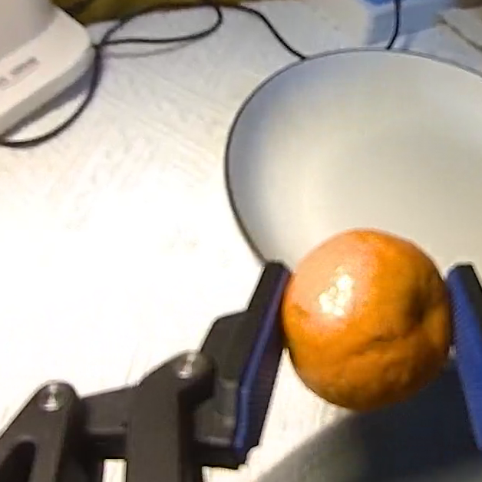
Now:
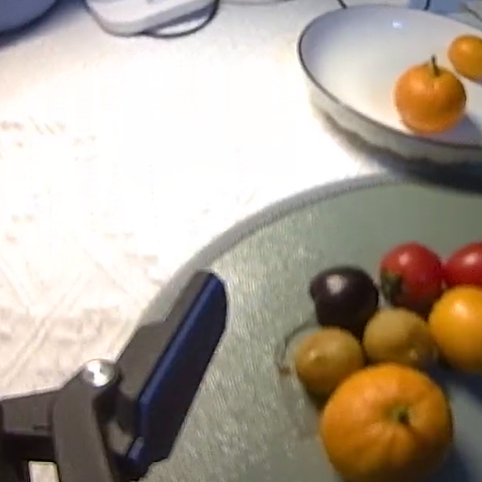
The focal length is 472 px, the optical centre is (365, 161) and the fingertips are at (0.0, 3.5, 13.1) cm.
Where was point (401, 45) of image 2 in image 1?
[371, 118]
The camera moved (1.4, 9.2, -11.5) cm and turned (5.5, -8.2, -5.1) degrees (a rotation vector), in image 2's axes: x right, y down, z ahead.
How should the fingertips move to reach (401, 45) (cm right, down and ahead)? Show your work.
Match in image 1: (371, 118)
Lens distortion: small
Without the rotation = (371, 118) rotated by (-5.5, 8.2, 5.1) degrees = (441, 167)
Shift in y = 167 − 45 = 122 px
Pixels from centre = 167 − 161 = 6 px
Depth = (focal length × move down − pixels from centre × move ahead) / shift = (472 × 9.2 − 6 × (-11.5)) / 122 = (4342.4 − (-69)) / 122 = 4411.4 / 122 = 36.2 cm
Right of the camera ≈ 2.7 cm
Down from the camera ≈ -9.1 cm
Offset = (right, down, depth) − fingertips = (2.7, -9.1, 36.2) − (0.0, 3.5, 13.1) = (2.7, -12.6, 23.1) cm
Would closing now pinch that exact spot? no
